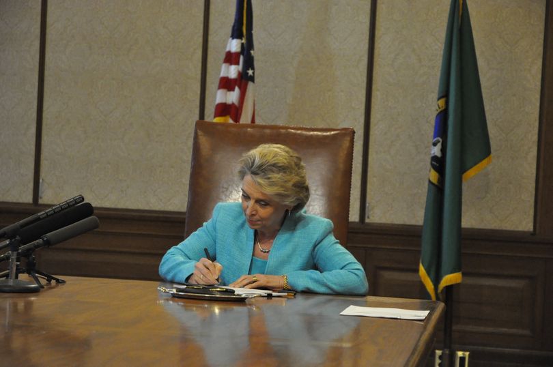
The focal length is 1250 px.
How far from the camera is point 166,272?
429 centimetres

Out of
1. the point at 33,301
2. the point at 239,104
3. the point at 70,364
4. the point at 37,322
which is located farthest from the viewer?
the point at 239,104

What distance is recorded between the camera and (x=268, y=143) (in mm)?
4981

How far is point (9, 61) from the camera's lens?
8.53 m

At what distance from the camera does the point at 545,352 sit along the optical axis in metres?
7.67

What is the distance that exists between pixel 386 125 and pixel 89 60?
81.5 inches

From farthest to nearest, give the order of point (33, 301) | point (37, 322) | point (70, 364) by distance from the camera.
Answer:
point (33, 301)
point (37, 322)
point (70, 364)

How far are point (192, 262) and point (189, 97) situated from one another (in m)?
4.22

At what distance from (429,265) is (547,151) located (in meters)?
1.20

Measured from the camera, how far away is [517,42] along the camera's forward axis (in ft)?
25.8

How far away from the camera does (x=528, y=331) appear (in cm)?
771

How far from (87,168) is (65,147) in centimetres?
21

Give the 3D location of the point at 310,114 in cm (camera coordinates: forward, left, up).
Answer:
(816, -23, 45)

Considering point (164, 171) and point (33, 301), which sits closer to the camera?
point (33, 301)

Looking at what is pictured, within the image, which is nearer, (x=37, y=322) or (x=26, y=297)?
(x=37, y=322)

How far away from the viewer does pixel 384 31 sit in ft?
26.3

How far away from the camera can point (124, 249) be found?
326 inches

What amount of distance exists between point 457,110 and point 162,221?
7.23ft

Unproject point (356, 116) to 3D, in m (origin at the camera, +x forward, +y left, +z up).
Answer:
(8.07, -0.52, 0.43)

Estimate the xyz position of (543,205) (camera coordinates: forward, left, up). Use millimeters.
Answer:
(7718, -1648, -137)

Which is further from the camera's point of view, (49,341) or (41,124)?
(41,124)

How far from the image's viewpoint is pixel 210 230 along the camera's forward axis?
15.1 feet

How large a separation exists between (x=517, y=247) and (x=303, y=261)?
11.8ft
